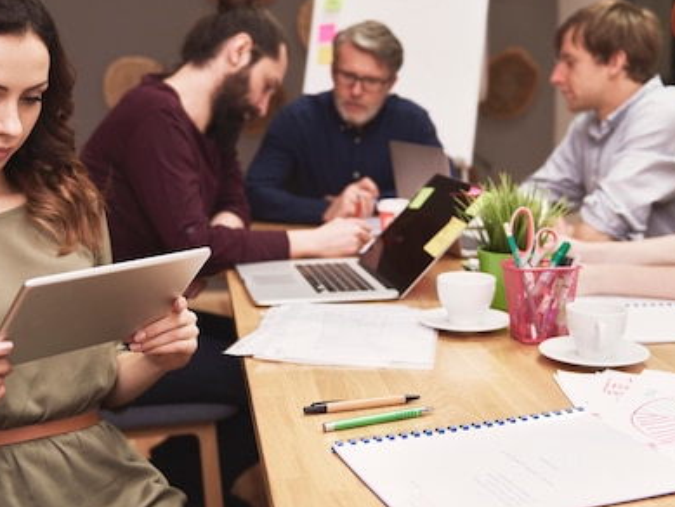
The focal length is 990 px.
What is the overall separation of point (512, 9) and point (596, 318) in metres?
3.37

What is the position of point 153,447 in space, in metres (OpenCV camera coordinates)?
(-0.47, 0.50, 2.54)

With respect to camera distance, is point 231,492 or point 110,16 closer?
point 231,492

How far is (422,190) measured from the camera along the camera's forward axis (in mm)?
1850

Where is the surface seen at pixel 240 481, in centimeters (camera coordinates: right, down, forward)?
(-26, 60, 261)

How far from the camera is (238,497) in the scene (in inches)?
94.9

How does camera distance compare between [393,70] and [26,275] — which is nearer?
[26,275]

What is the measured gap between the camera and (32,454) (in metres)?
1.25

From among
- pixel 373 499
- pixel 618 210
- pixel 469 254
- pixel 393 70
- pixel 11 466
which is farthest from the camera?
pixel 393 70

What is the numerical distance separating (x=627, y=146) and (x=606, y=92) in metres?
0.19

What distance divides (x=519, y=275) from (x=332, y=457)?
47 cm

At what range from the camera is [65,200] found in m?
1.38

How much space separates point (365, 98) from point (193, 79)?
767mm

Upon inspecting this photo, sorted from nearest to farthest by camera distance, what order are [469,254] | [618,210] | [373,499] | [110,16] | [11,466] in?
[373,499] → [11,466] → [469,254] → [618,210] → [110,16]

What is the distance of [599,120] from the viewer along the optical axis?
268 cm

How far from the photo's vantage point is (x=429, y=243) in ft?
5.46

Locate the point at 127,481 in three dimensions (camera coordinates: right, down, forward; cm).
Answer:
(-28, 30, 132)

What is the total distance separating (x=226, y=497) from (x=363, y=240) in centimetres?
75

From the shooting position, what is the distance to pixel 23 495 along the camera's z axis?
1.23 m

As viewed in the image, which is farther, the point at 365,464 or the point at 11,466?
the point at 11,466

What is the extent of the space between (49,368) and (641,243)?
1.20 metres

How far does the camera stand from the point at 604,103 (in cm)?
261

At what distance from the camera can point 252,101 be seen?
7.36 ft
